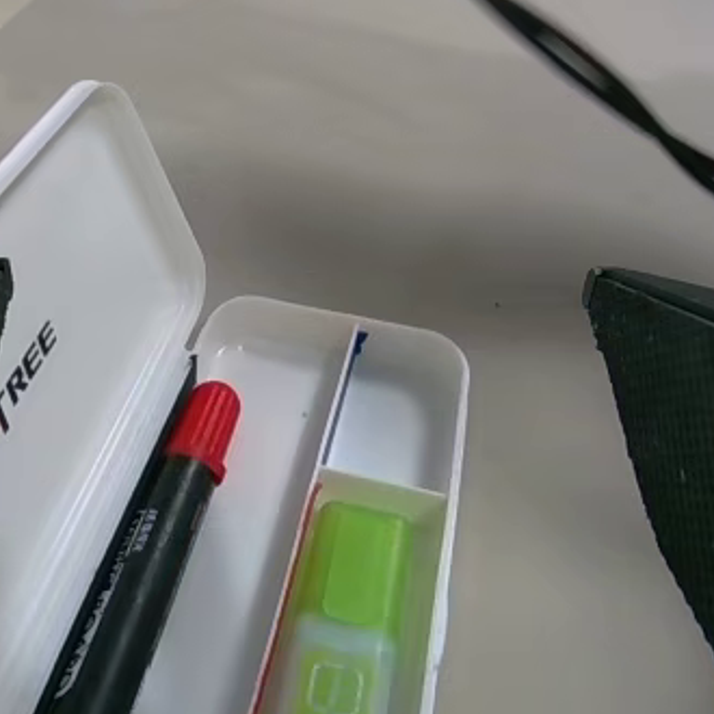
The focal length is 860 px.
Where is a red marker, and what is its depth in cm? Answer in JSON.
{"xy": [98, 689], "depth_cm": 19.0}
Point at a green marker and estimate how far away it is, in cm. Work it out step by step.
Position in the image: (338, 652)
Opposite edges: (285, 625), (397, 643)
Size in the image = sqrt((397 - 285)^2 + (643 - 625)^2) = 113 px
Physical size: about 2.6 cm
Distance from the camera = focal length * physical size / size in the image = 860 * 2.6 / 113 = 19.8 cm
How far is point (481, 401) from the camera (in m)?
0.276
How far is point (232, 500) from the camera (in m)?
0.251
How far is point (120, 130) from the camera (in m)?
0.234
